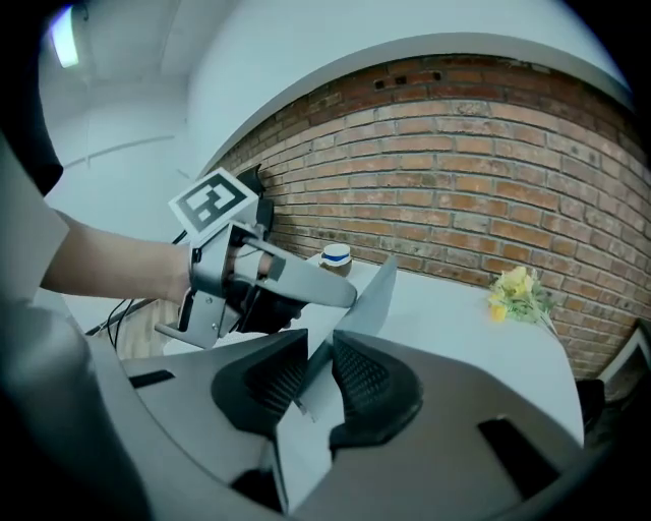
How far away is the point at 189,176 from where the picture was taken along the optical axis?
5.137ft

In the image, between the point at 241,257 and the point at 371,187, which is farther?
the point at 371,187

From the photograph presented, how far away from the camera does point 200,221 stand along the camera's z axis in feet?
0.338

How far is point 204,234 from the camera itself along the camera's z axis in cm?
10.0

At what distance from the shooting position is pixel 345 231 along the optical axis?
671 millimetres

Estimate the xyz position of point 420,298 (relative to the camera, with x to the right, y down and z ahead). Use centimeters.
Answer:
(24.0, 10.3, 33.4)

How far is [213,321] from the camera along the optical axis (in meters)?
0.106

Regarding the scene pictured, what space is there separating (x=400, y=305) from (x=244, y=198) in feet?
1.177

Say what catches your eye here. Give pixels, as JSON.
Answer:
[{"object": "grey-blue notebook", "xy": [376, 296]}]

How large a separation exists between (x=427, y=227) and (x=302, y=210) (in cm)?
58.6

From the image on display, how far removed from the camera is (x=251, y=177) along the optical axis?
762mm

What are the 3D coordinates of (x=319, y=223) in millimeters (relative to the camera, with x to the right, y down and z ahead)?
(-15, -165, 744)

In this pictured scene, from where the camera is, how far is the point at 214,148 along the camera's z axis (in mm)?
922

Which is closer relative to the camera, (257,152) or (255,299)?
(255,299)

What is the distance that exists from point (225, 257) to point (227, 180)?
7.6 centimetres

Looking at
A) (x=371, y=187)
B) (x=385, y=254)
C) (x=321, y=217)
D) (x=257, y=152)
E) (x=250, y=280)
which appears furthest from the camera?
(x=257, y=152)

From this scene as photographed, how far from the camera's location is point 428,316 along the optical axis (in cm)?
28.0

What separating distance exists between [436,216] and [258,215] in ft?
2.698
